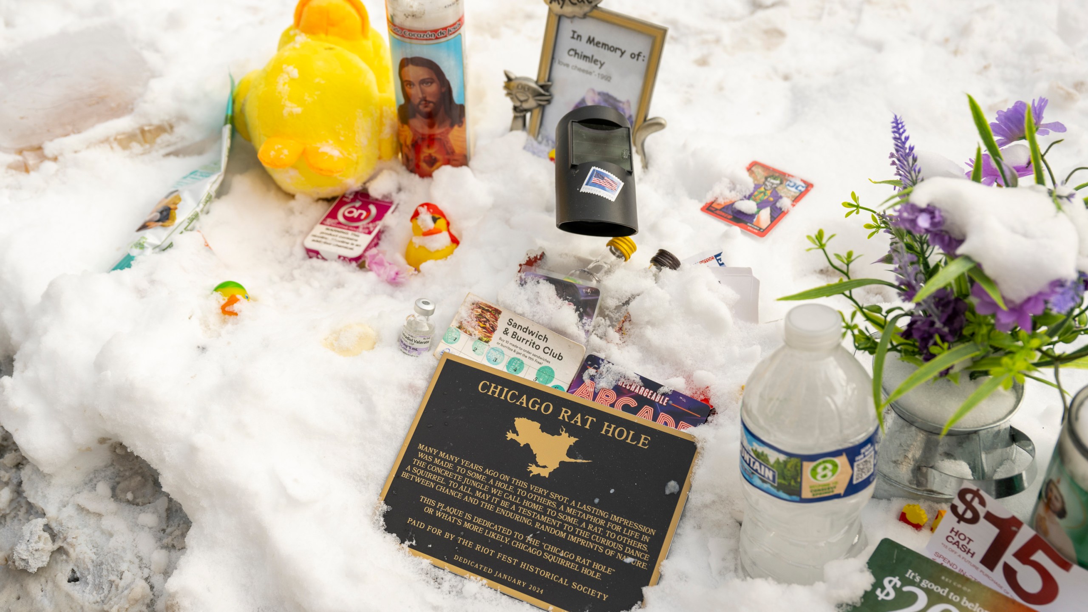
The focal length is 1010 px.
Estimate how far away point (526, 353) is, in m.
0.81
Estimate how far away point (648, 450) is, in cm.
75.9
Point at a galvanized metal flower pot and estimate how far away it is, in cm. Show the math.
Location: (952, 453)
Edges: (878, 457), (1032, 449)
Span in the image = sqrt((1032 - 878)**2 + (457 - 449)**2) = 154 px
True span ~ 10.6 cm
Distance from the camera = focal length * true span / span in the image = 1010 * 10.6 / 154 = 69.5 cm
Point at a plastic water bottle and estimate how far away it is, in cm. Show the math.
Location: (805, 452)
Edges: (797, 583), (818, 306)
Span in the image = sqrt((818 - 797)**2 + (583 - 306)**2) = 278 px
True span ~ 17.4 cm
Distance from the camera = focal length * true span / span in the image = 1010 * 17.4 / 278 = 63.2 cm
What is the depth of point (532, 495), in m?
0.75
